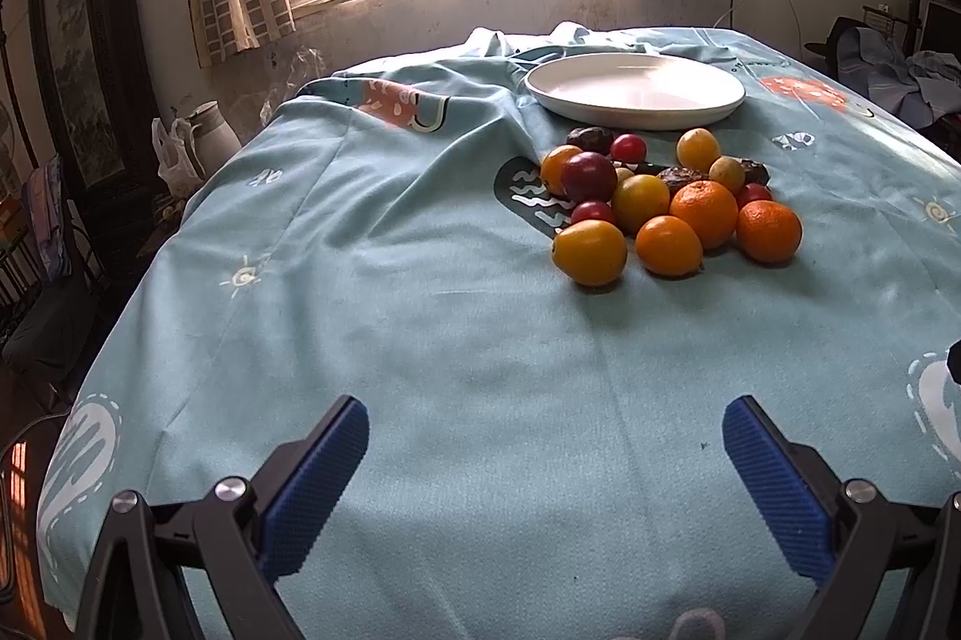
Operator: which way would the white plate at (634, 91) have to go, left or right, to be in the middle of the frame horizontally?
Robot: left
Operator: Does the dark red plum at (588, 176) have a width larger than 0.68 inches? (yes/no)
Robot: yes
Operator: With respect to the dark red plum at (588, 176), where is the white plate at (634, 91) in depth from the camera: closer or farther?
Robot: farther
